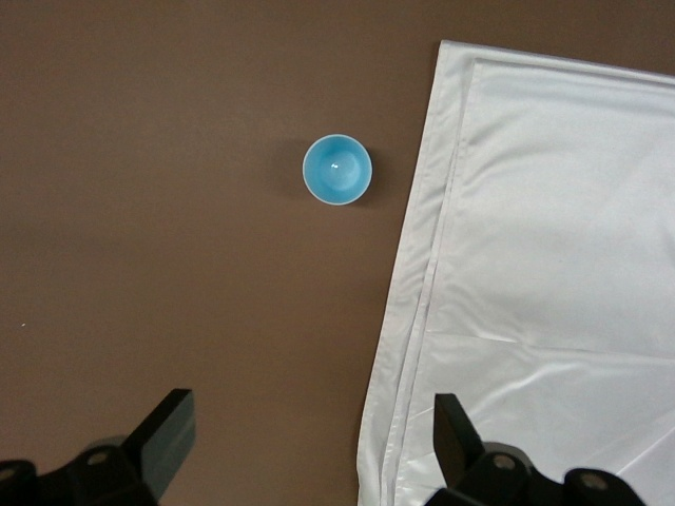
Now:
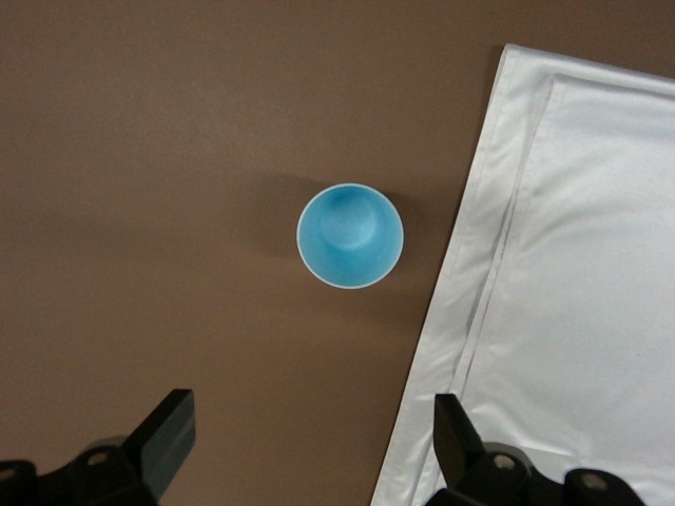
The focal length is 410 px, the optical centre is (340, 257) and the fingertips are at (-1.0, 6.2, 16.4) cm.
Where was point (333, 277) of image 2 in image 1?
[327, 199]
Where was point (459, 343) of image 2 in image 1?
[425, 256]
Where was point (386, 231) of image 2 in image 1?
[361, 166]
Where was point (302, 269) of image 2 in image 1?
[308, 203]
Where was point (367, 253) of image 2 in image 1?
[350, 183]
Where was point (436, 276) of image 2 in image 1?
[405, 207]
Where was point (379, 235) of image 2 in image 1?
[357, 170]
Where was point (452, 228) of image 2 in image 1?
[414, 171]
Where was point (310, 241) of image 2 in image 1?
[312, 175]
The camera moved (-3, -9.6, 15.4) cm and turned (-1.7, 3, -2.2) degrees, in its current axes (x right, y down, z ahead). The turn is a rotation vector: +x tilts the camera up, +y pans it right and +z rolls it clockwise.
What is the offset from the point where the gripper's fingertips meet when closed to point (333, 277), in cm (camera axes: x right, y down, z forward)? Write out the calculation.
Match in image 1: (327, 199)
Lens distortion: small
Without the rotation = (327, 199) rotated by (1.7, -3, 2.2) degrees = (308, 185)
Parallax in y = 185 - 277 = -92 px
Pixels from centre = 185 - 257 = -72 px
Depth = (focal length * move down - pixels from centre * move ahead) / parallax = (410 * (-9.6) - (-72) * 15.4) / (-92) = (-3936 - (-1108.8)) / (-92) = -2827.2 / (-92) = 30.7 cm
Right of the camera = (x - centre x) * depth / focal length = (333 - 340) * 30.7 / 410 = -0.5 cm
Down from the camera = (y - centre y) * depth / focal length = (277 - 257) * 30.7 / 410 = 1.5 cm
Offset = (right, down, depth) - fingertips = (-0.5, 1.5, 30.7) - (-1.0, 6.2, 16.4) = (0.5, -4.7, 14.3) cm
Would the fingertips close on that exact spot? no
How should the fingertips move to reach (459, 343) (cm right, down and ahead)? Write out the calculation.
Match in image 1: (425, 256)
Lens distortion: small
Without the rotation = (425, 256) rotated by (1.7, -3, 2.2) degrees = (403, 247)
Parallax in y = 247 - 343 = -96 px
Pixels from centre = 247 - 257 = -10 px
Depth = (focal length * move down - pixels from centre * move ahead) / parallax = (410 * (-9.6) - (-10) * 15.4) / (-96) = (-3936 - (-154)) / (-96) = -3782 / (-96) = 39.4 cm
Right of the camera = (x - centre x) * depth / focal length = (459 - 340) * 39.4 / 410 = 11.4 cm
Down from the camera = (y - centre y) * depth / focal length = (343 - 257) * 39.4 / 410 = 8.3 cm
Offset = (right, down, depth) - fingertips = (11.4, 8.3, 39.4) - (-1.0, 6.2, 16.4) = (12.4, 2.1, 23.0) cm
Would the fingertips close on that exact spot? no
